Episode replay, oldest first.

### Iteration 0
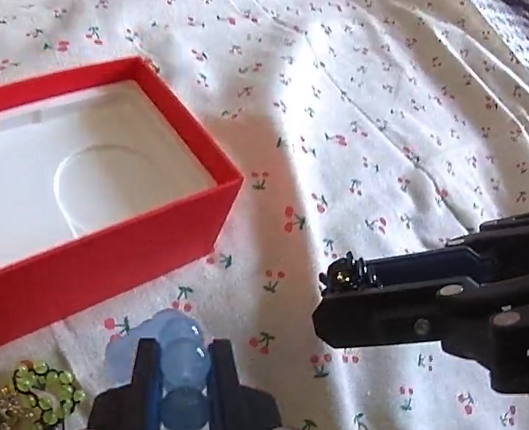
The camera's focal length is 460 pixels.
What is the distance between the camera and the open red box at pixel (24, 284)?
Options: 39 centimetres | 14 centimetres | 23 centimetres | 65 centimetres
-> 14 centimetres
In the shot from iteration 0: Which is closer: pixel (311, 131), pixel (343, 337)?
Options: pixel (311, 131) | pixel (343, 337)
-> pixel (343, 337)
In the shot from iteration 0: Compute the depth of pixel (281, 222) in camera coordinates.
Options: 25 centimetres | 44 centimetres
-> 25 centimetres

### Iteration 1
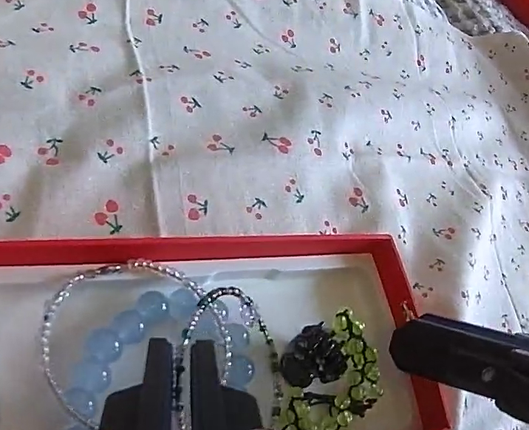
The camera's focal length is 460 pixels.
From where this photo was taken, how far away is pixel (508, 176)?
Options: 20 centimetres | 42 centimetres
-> 42 centimetres
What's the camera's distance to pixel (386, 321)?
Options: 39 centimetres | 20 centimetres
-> 20 centimetres
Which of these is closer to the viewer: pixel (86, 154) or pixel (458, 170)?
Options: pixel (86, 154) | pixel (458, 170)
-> pixel (86, 154)

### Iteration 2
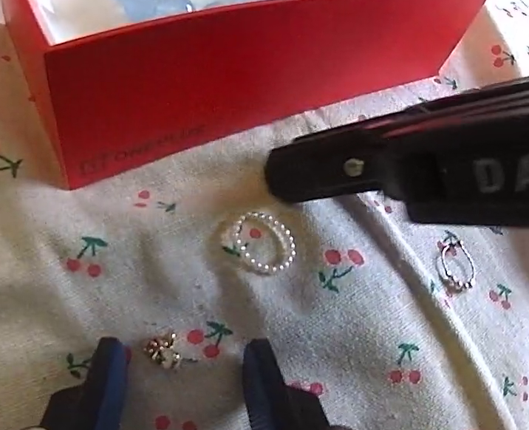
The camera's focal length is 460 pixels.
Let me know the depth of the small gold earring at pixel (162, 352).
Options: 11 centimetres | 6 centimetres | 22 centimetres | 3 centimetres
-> 11 centimetres
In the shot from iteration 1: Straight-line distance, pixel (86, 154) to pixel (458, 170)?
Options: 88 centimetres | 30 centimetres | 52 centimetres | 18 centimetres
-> 30 centimetres
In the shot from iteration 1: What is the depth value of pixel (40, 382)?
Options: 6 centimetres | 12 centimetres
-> 12 centimetres
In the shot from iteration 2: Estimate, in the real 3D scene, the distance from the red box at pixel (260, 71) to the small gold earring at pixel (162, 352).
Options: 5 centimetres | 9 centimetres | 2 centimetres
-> 9 centimetres
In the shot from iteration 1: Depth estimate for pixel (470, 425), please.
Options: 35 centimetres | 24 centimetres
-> 24 centimetres
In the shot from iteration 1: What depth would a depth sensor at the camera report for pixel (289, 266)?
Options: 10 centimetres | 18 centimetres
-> 18 centimetres
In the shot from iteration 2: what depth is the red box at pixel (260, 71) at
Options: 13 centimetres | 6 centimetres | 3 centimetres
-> 13 centimetres
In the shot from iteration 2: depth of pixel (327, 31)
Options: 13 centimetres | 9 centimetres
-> 13 centimetres
